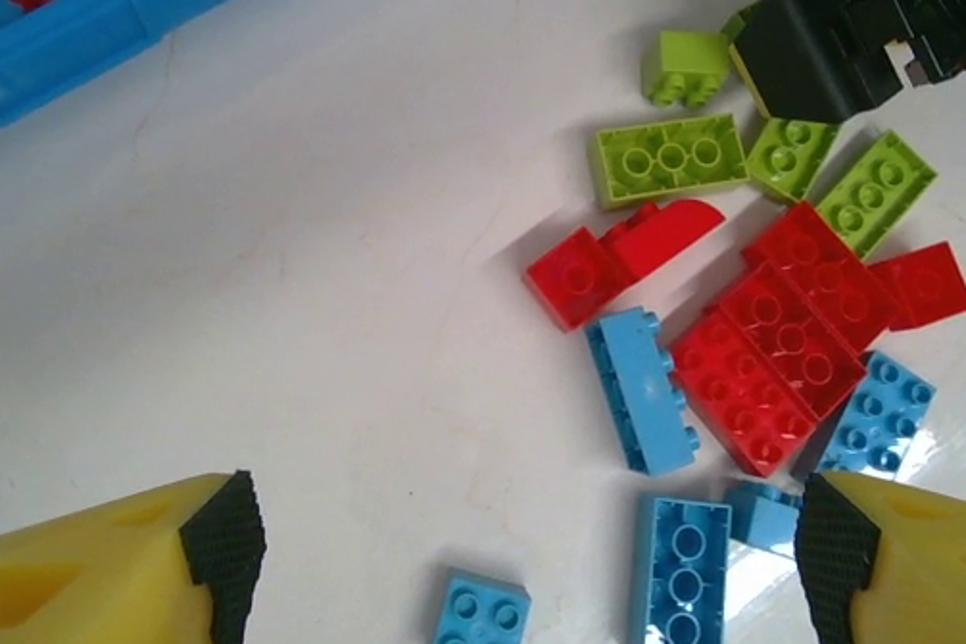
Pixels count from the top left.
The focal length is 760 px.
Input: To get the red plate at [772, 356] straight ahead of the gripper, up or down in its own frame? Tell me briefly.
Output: Move down.
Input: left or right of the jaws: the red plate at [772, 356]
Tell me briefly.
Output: The red plate at [772, 356] lies to the gripper's right.
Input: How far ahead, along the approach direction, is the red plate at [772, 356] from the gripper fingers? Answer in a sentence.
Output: To be level with the red plate at [772, 356], the gripper must still advance 0.195 meters.
